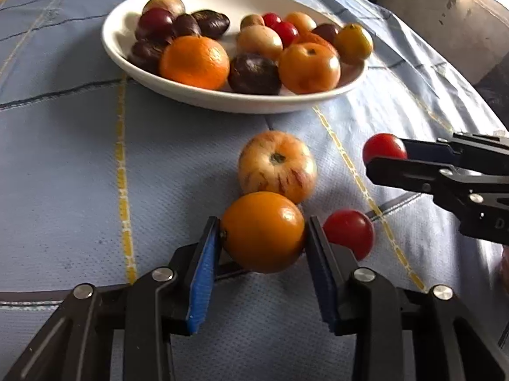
- Does a 8 cm opening suffice to grasp the orange fruit across its width?
A: Yes
B: No
- A
- Of the striped apple and the orange fruit, which sits deeper in the scene?
A: the striped apple
B: the orange fruit
- A
- Depth to the tomato, please.
A: 15.6 cm
B: 7.1 cm
- A
